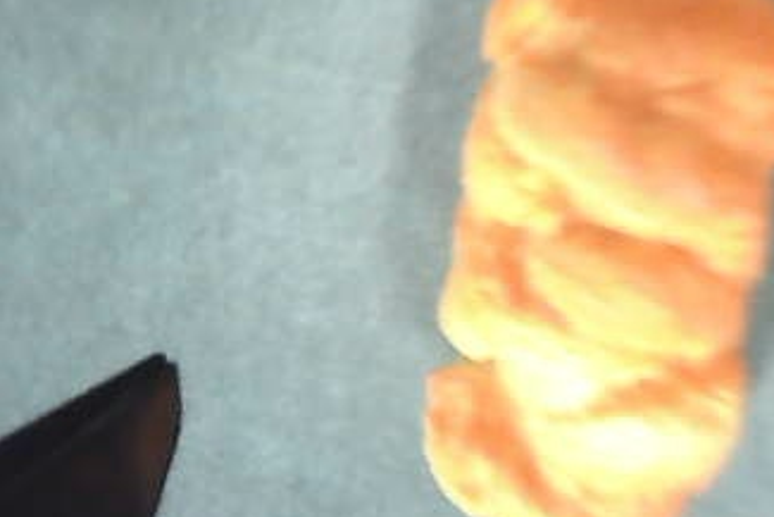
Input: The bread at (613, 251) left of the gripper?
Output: no
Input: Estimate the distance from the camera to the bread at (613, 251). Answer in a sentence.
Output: Along the camera's viewing axis, the bread at (613, 251) is 18.6 centimetres out.
